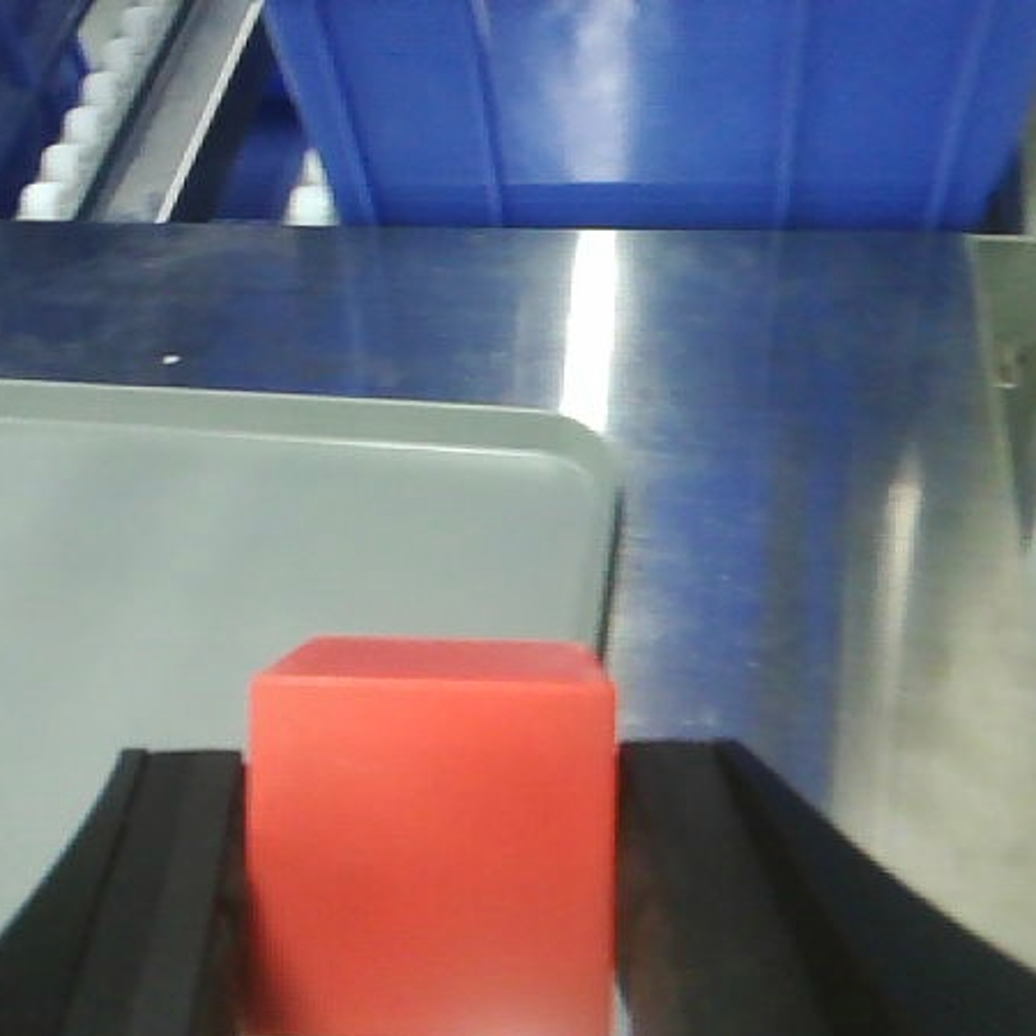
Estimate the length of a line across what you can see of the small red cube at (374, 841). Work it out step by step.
True size: about 3.3 cm
Edges: (245, 838), (613, 847)
Size in the image = sqrt((613 - 245)^2 + (847 - 838)^2) = 368 px
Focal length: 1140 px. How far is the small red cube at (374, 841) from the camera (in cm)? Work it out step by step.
Depth = focal length * true size / size in the image = 1140 * 3.3 / 368 = 10.2 cm
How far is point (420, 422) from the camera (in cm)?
45.0
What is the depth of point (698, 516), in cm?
41.5
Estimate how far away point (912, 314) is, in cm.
47.3
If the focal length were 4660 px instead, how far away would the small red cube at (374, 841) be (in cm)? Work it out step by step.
Depth = focal length * true size / size in the image = 4660 * 3.3 / 368 = 41.8 cm
